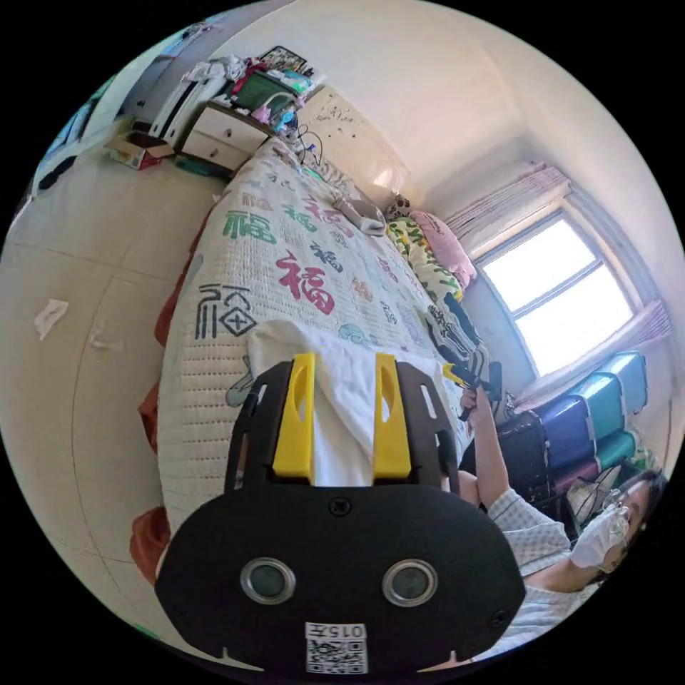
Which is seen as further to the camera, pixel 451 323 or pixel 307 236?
pixel 451 323

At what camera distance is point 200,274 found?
0.637 ft

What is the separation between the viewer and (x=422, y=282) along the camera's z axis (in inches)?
58.12

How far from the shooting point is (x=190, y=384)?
0.139 meters

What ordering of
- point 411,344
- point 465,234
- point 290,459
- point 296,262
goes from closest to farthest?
point 290,459, point 296,262, point 411,344, point 465,234

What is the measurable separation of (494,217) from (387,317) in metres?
2.279

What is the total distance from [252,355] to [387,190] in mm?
2403

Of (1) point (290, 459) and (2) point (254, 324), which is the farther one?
(2) point (254, 324)

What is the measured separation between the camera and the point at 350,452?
0.633 ft

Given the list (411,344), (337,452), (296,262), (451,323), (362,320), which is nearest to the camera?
(337,452)

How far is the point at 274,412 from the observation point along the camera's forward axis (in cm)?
8.0

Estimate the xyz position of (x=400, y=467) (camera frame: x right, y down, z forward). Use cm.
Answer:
(1.9, 4.1, 6.0)

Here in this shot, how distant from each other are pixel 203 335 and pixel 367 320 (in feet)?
1.019

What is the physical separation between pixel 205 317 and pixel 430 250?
73.09 inches

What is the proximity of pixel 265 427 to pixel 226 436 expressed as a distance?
0.301 feet

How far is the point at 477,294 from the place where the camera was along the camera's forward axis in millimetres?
1715

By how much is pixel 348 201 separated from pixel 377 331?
0.798 meters

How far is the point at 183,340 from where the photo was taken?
0.506ft

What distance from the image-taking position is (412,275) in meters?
1.229

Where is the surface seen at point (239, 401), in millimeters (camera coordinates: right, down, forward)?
(-89, 43, 151)

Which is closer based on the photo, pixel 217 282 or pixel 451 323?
pixel 217 282

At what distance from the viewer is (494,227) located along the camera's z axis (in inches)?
61.02

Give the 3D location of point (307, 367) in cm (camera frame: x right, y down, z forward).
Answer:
(-2.1, 1.0, 10.6)
